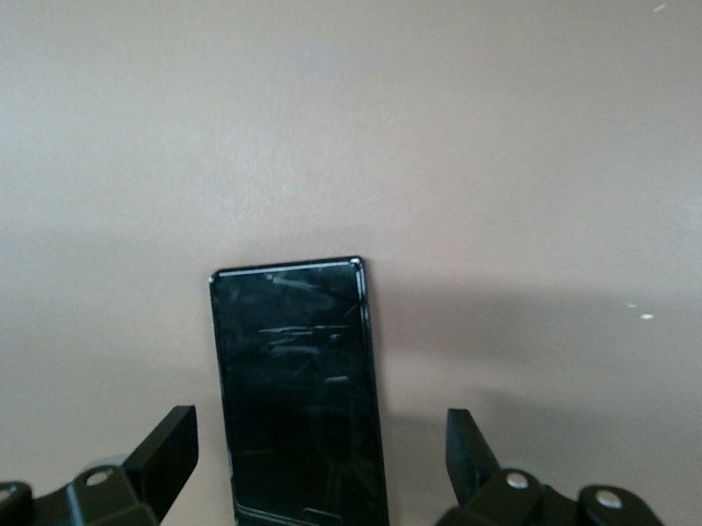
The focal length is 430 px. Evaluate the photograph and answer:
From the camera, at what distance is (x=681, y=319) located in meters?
0.188

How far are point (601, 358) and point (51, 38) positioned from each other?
0.305 meters

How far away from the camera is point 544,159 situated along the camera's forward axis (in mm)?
190

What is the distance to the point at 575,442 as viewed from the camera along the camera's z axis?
7.66 inches

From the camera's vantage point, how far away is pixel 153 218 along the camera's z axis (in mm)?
207

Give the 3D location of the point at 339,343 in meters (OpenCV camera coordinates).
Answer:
(-0.006, 0.036, 0.192)

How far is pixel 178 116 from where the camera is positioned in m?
0.204

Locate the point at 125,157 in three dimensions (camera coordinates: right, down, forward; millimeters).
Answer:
(-112, -53, 207)

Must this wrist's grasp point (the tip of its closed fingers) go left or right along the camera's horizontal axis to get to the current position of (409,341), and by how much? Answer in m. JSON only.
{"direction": "right", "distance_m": 0.037}

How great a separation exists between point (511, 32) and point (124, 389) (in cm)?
25.2

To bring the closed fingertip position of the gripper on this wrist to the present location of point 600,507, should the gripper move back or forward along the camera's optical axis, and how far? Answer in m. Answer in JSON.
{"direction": "back", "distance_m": 0.070}

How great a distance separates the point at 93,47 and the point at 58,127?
1.69 inches

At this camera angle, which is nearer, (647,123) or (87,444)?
(647,123)

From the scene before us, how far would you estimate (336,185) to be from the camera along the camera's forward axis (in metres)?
0.199

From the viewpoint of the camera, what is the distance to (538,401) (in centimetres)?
19.5

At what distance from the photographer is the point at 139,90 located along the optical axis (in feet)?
0.672

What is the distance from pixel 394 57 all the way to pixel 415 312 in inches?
4.66

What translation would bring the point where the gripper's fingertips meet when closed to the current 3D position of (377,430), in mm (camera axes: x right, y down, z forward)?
(22, 16, 31)

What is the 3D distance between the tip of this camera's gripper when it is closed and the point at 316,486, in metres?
0.054

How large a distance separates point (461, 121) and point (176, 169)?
0.137 metres

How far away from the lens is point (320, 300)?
19.2cm

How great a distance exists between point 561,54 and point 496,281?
106mm

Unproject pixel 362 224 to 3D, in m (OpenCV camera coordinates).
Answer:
(0.004, -0.019, 0.199)

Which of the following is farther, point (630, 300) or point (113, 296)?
point (113, 296)
